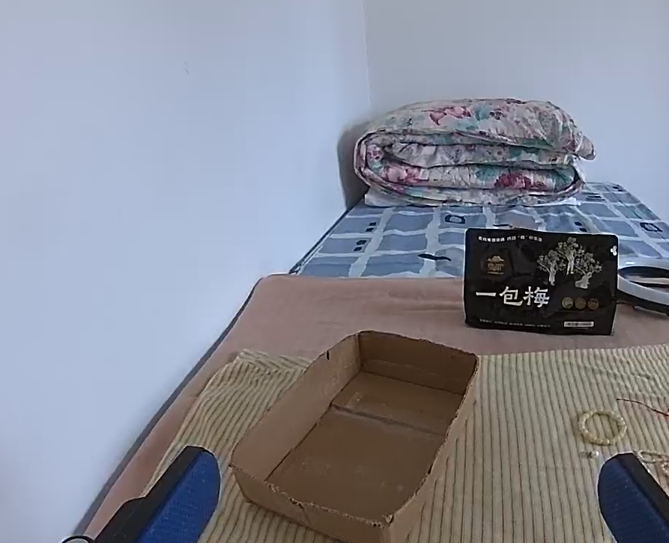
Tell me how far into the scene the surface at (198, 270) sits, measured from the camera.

roughly 71 cm

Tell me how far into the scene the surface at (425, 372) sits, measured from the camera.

roughly 55 cm

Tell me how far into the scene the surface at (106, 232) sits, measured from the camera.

roughly 51 cm

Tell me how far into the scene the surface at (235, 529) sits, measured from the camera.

roughly 39 cm

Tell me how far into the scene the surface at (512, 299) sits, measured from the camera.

roughly 65 cm

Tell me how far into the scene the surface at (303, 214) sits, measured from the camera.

roughly 114 cm

